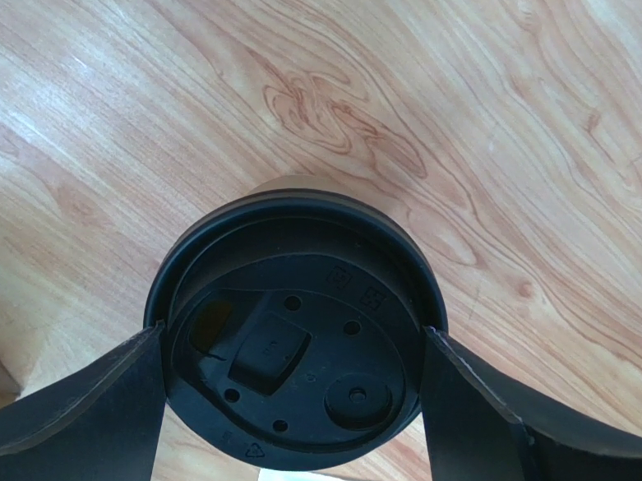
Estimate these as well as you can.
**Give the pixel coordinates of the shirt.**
not in frame

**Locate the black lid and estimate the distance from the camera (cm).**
296,345, 14 centimeters

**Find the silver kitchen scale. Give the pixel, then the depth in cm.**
not in the image

